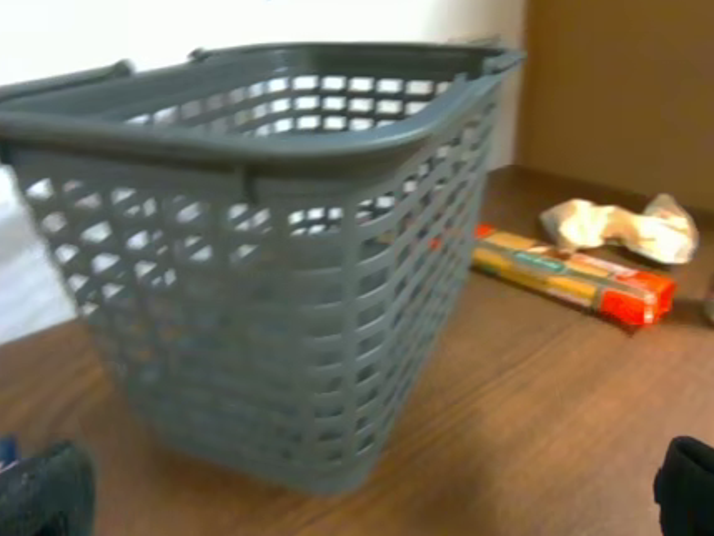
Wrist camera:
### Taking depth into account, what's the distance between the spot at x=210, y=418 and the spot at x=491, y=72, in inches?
13.3in.

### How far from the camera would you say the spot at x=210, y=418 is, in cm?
39.7cm.

